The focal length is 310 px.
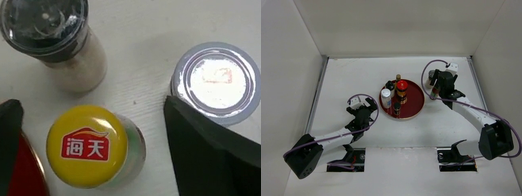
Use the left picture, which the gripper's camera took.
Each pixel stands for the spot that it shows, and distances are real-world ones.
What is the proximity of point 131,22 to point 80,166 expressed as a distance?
241mm

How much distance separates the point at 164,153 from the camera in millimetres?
311

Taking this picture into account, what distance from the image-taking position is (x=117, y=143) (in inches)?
4.95

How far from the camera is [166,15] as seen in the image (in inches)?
13.30

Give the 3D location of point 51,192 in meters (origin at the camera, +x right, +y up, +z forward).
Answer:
(-0.077, -0.091, 0.306)

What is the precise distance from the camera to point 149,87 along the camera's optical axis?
0.32 m

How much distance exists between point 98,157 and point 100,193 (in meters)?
0.19

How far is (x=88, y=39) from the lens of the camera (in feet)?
0.81

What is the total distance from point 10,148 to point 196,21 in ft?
0.85

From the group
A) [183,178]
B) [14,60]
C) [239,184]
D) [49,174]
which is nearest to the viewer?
[239,184]

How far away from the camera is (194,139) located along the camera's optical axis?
108mm

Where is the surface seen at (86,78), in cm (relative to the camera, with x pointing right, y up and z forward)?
(-4.2, 1.9, 29.3)

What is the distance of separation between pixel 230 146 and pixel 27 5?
16.3 cm

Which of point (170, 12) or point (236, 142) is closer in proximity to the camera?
point (236, 142)

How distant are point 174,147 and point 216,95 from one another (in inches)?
3.84

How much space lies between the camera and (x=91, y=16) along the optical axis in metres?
0.34

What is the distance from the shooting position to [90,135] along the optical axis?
0.411 feet

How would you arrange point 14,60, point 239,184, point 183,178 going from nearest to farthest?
point 239,184, point 183,178, point 14,60

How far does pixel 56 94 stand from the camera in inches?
12.74

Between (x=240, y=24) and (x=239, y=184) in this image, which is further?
(x=240, y=24)

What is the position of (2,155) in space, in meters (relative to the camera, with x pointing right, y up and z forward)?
(-0.050, -0.022, 0.119)

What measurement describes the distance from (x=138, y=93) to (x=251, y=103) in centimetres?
12.4

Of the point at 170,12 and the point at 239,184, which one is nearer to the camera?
the point at 239,184
